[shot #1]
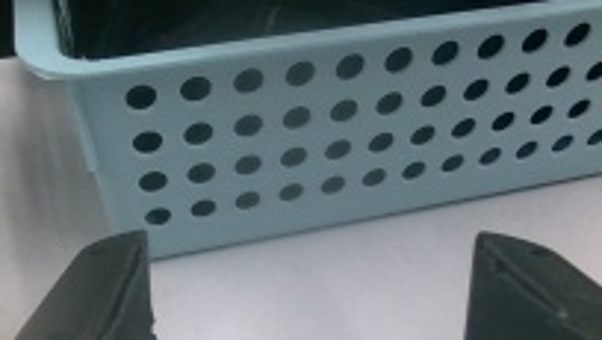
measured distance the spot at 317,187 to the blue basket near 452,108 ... 5 centimetres
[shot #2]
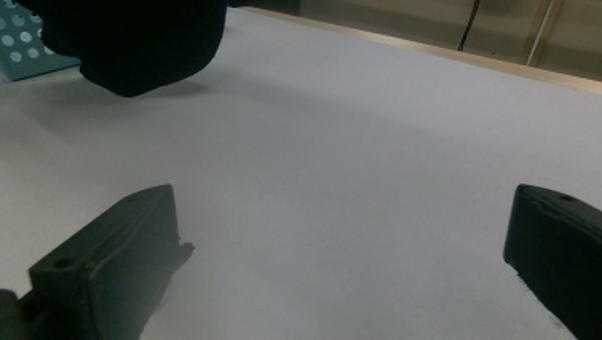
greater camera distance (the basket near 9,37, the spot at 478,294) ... the basket near 9,37
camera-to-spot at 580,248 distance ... 7 centimetres
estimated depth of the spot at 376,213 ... 20 centimetres
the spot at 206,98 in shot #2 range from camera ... 33 centimetres
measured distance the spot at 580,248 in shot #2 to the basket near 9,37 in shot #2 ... 46 centimetres
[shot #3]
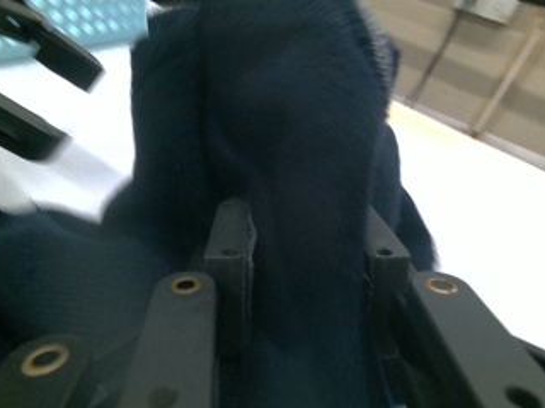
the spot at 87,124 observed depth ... 30 centimetres
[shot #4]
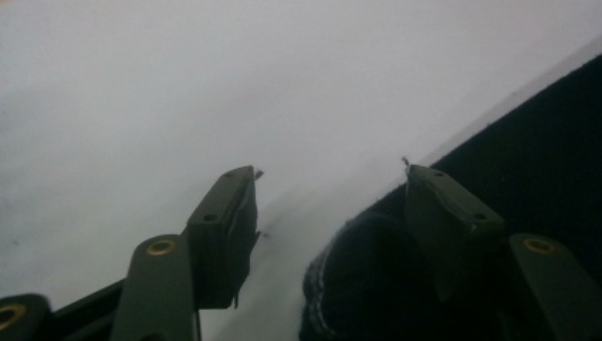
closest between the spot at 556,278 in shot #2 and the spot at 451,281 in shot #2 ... the spot at 556,278 in shot #2
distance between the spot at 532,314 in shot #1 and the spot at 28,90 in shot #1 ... 27 centimetres
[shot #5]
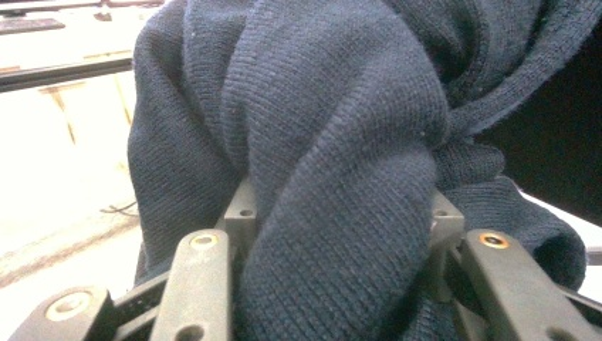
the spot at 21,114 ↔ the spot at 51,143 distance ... 13 centimetres
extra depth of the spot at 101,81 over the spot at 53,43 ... 16 centimetres
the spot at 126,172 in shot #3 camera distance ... 26 centimetres
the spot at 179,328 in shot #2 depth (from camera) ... 15 centimetres
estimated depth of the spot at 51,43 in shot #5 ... 106 centimetres
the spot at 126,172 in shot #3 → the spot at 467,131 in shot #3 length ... 144 centimetres
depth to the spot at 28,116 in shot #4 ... 15 centimetres
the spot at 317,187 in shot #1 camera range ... 22 centimetres
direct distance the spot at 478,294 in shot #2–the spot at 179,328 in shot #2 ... 13 centimetres
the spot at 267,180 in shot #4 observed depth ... 13 centimetres
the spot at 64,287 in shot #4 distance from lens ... 11 centimetres
